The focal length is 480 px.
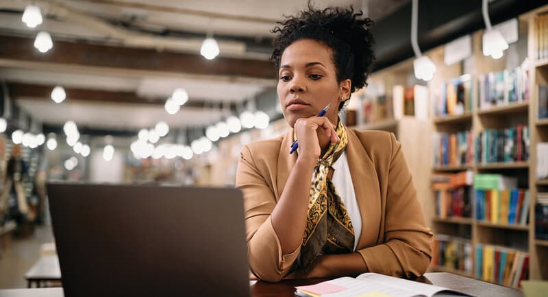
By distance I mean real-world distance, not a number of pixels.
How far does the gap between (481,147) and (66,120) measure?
45.2 ft

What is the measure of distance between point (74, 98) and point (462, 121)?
7.80 meters

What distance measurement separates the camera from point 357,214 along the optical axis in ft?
5.10

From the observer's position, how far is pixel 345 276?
1347 mm

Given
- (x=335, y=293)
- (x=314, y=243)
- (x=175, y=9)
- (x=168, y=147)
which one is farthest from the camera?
(x=168, y=147)

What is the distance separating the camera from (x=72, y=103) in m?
10.7

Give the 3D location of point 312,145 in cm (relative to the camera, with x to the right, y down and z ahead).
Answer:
(11, -1, 140)

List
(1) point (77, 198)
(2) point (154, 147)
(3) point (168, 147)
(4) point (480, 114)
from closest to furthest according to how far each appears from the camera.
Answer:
(1) point (77, 198) < (4) point (480, 114) < (3) point (168, 147) < (2) point (154, 147)

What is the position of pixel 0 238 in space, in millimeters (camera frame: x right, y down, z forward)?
(-5370, 1761, 9477)

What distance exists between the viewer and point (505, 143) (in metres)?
4.11

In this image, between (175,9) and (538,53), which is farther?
(175,9)

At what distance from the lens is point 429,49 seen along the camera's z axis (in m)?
4.95

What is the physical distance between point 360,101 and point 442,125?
1.17 m

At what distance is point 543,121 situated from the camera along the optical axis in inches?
144

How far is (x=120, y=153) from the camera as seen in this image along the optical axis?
21.5m

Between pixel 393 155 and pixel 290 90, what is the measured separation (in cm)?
43

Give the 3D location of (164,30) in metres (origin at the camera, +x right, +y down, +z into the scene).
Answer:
(-1.43, -1.54, 6.30)

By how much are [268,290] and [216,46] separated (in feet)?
13.5

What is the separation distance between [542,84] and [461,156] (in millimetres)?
1098

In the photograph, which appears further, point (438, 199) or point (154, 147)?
point (154, 147)

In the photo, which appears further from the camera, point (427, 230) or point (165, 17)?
point (165, 17)

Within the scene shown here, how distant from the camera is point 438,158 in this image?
497cm

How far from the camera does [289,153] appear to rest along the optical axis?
1.60 metres
